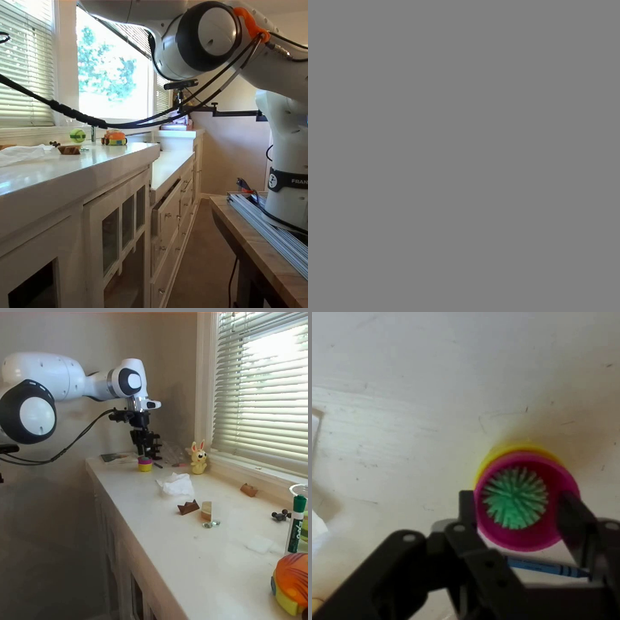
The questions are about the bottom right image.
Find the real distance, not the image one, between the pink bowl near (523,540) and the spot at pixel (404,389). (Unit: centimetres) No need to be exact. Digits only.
12

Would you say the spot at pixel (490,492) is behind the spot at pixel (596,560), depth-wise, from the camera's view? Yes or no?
yes

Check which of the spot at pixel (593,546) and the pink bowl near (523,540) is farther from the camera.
pink bowl near (523,540)

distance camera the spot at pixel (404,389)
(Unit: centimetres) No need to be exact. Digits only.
21

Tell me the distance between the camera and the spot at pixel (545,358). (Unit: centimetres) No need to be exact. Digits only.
21

